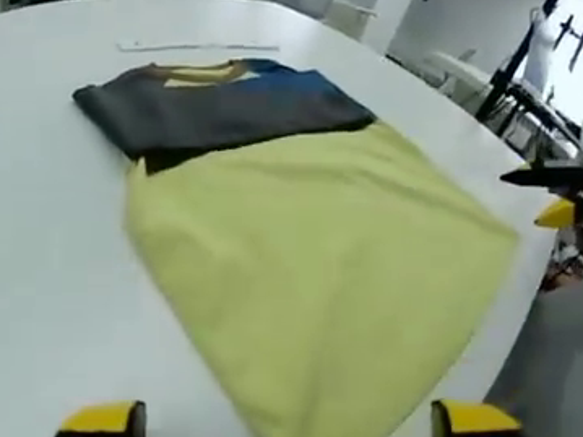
The surface at <239, 291> and the surface at <393, 275> sit about 117mm from each other.
The depth at the surface at <393, 275> is 242mm.
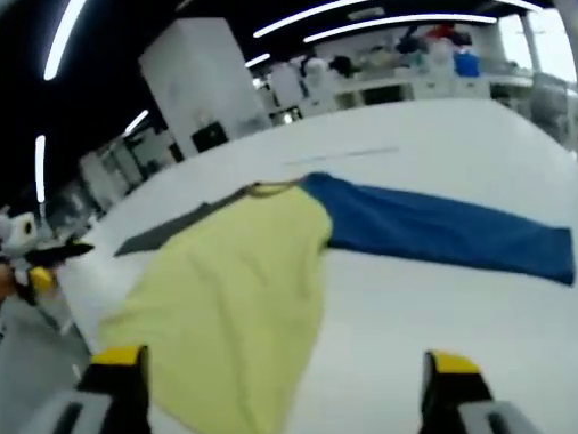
The surface at <253, 252> and the surface at <426, 78> sit about 2356mm from each other.
The depth at the surface at <475, 214> is 223mm.
